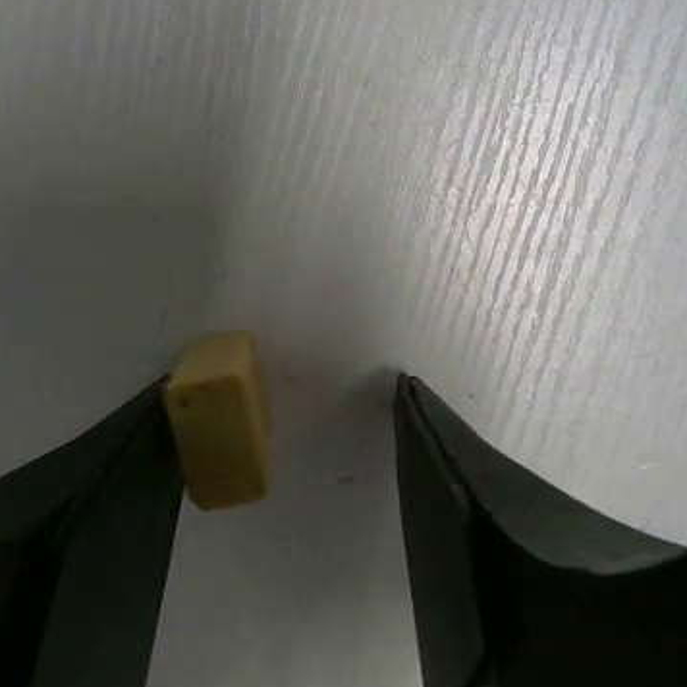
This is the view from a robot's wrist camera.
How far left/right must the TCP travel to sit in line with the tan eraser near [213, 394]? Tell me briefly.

Estimate: 1.1 cm to the left.

